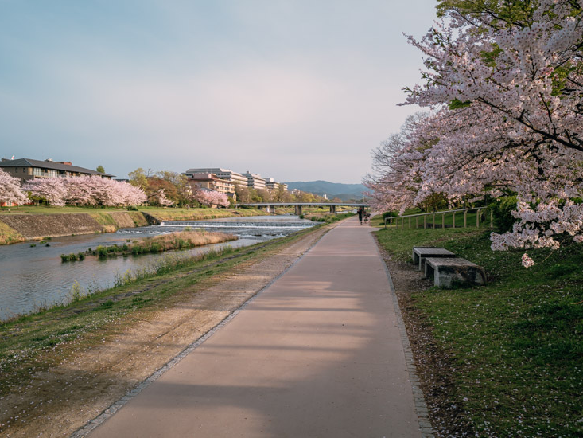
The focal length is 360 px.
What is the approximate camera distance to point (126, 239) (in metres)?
33.3

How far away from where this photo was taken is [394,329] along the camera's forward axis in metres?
6.14

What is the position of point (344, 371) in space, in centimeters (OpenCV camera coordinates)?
(67, 193, 463)

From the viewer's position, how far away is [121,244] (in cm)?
2823

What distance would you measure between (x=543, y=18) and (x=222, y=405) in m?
5.64

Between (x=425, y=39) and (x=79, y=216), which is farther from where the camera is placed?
(x=79, y=216)

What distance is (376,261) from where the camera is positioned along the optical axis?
13073mm

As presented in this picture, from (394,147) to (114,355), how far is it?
23761mm

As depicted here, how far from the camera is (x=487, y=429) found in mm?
3316

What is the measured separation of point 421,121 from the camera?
752 inches

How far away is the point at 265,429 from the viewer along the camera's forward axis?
3.42 m

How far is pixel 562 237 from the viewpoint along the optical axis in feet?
30.9

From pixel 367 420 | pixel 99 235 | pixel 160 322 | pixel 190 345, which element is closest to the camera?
pixel 367 420

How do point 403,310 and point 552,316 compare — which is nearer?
point 552,316

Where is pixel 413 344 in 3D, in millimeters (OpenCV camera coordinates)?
(1846, 1906, 5585)

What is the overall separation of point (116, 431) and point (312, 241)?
17.8 metres

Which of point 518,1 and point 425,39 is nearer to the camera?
point 518,1

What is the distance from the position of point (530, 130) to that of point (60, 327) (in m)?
8.23

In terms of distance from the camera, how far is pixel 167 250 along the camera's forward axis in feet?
86.2

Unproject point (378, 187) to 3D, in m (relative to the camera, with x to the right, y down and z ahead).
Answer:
(6.02, -2.18, 25.51)

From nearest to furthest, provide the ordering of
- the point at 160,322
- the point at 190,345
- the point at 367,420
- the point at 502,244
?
1. the point at 367,420
2. the point at 502,244
3. the point at 190,345
4. the point at 160,322

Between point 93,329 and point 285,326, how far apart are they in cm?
336

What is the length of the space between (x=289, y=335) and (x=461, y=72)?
4.36m
